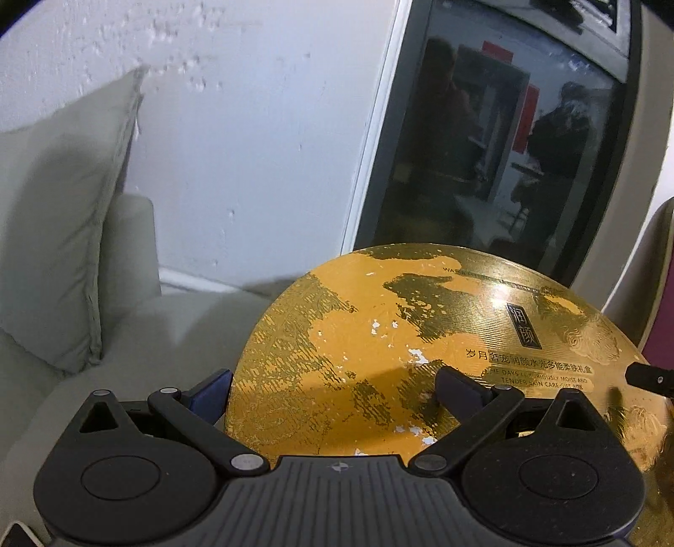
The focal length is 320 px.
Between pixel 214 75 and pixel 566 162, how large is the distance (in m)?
0.626

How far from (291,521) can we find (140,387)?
1.128ft

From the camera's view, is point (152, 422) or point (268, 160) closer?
point (152, 422)

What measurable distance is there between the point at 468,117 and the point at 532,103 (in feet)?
0.440

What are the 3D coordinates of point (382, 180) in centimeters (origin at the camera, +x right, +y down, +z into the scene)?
(7.0, -19.7, 50.9)

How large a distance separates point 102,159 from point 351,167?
35.6 cm

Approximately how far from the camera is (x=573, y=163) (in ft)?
1.433

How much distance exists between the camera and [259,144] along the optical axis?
1.330 ft

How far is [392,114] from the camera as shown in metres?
0.449

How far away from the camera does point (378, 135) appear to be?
454 millimetres

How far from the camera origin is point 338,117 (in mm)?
372

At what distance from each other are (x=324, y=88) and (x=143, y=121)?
31.8 centimetres

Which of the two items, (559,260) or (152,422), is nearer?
(152,422)

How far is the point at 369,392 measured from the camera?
5.50 inches

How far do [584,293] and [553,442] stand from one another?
64.1 cm

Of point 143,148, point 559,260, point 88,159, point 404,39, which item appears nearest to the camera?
point 88,159

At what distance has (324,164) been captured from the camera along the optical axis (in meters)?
0.409

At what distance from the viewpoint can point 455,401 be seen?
0.120 meters

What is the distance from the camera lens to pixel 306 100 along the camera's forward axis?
0.364m

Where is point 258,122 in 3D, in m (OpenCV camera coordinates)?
(-0.119, -0.248, 0.387)

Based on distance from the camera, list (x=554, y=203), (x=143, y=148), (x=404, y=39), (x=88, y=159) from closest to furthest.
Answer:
(x=88, y=159) → (x=404, y=39) → (x=143, y=148) → (x=554, y=203)

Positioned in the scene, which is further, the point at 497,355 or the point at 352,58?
the point at 352,58

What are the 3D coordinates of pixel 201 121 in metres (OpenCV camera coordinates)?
(-0.216, -0.268, 0.393)
